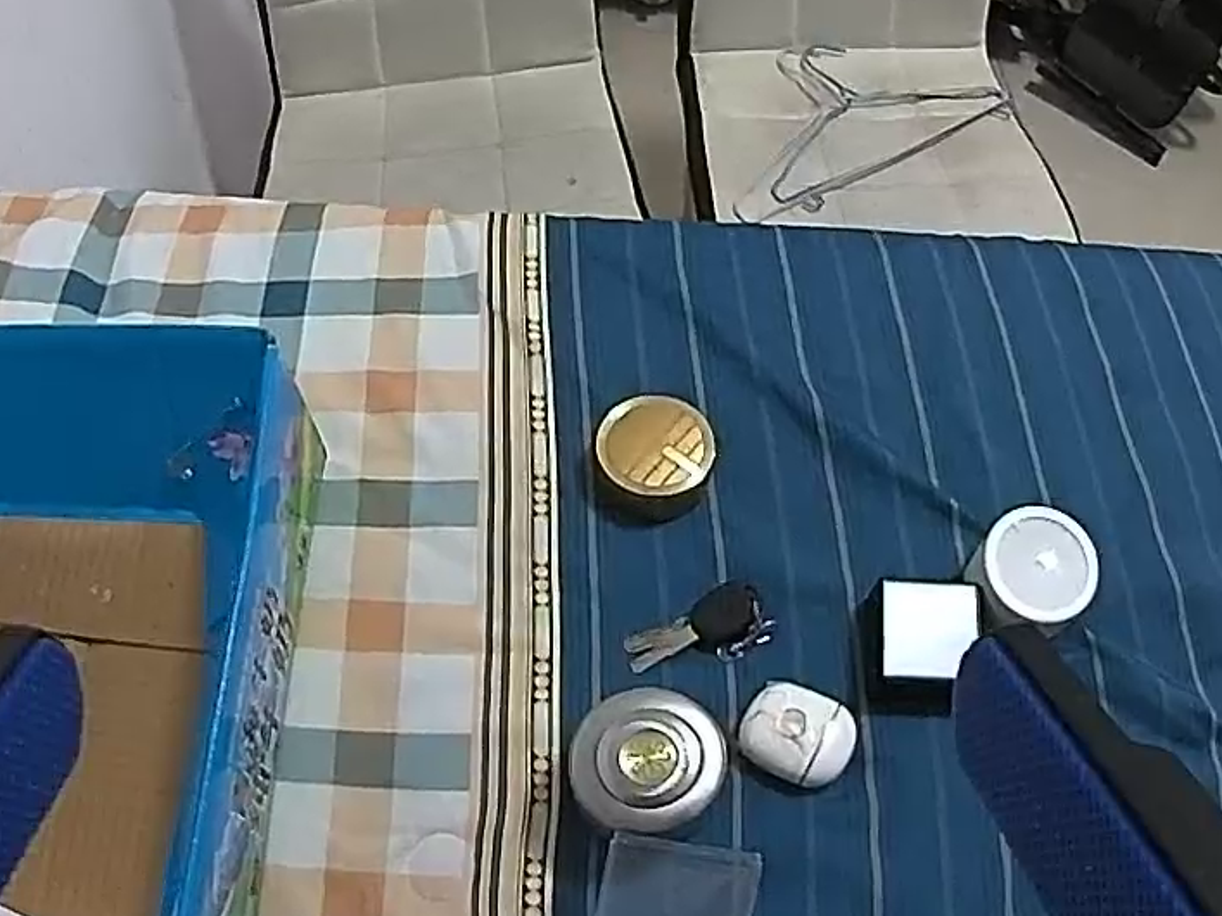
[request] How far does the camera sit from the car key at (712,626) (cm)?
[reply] 51.0 centimetres
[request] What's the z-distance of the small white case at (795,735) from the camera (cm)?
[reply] 46.1 centimetres
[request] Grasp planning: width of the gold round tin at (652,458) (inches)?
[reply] 2.6 inches
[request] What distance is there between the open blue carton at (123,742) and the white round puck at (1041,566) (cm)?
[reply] 47.6 centimetres
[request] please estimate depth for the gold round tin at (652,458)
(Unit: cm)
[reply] 55.4 centimetres
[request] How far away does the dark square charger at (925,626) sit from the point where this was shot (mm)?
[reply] 483 millimetres
